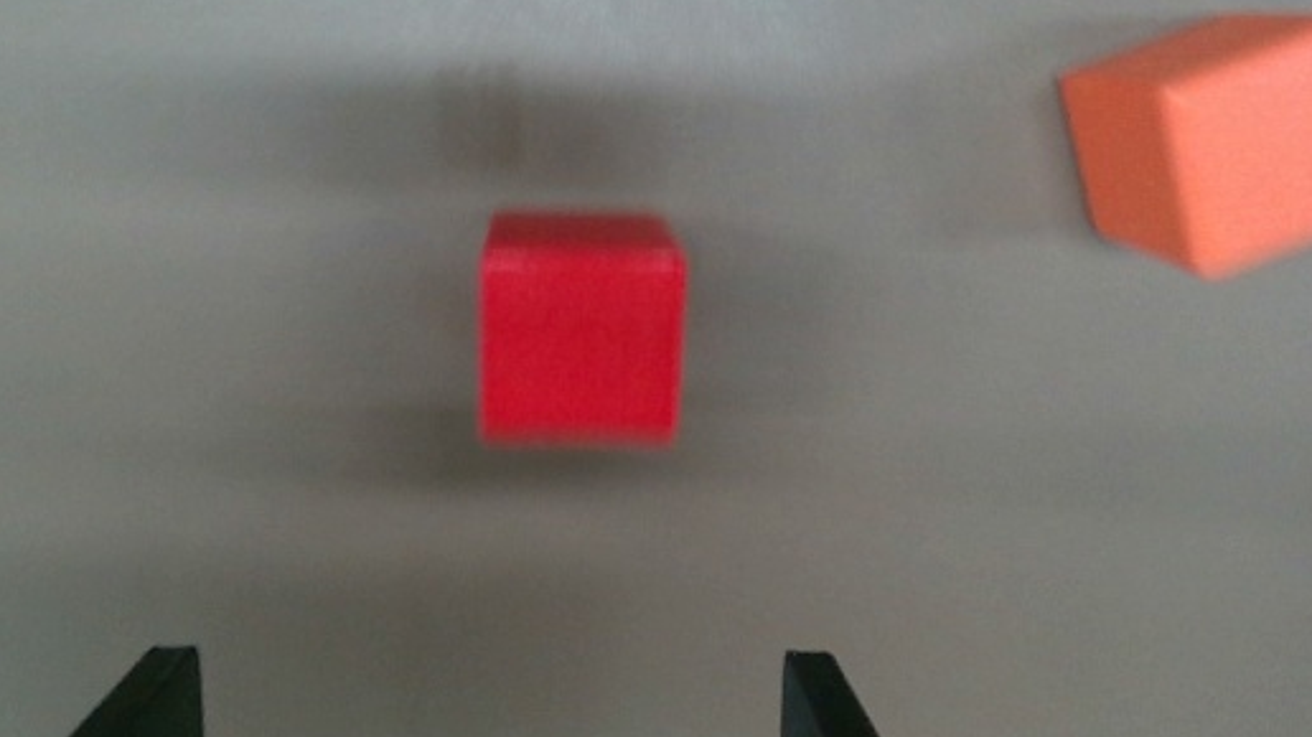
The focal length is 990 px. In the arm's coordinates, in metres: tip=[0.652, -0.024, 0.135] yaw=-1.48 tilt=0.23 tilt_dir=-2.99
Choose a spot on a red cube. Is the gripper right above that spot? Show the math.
Red cube: at (580, 288)
Where the gripper would land: (510, 436)
Error right in the picture ~ 0.019 m
Error up in the picture ~ 0.038 m
Picture right, in the arm's axes = (cos(yaw), sin(yaw)) = (cos(-1.48), sin(-1.48)) = (0.091, -0.996)
Picture up, in the arm's axes = (-sin(yaw), cos(yaw)) = (0.996, 0.091)
Move = error right * picture right + error up * picture up = 0.019 * (0.091, -0.996) + 0.038 * (0.996, 0.091) = (0.040, -0.015) m
Target = tip + move = (0.652, -0.024) + (0.040, -0.015) = (0.692, -0.039) m
Length of the move = sqrt(0.040**2 + (-0.015)**2) = 0.043 m
Lined up (within 0.02 m)? 0.043 >= 0.02, so no
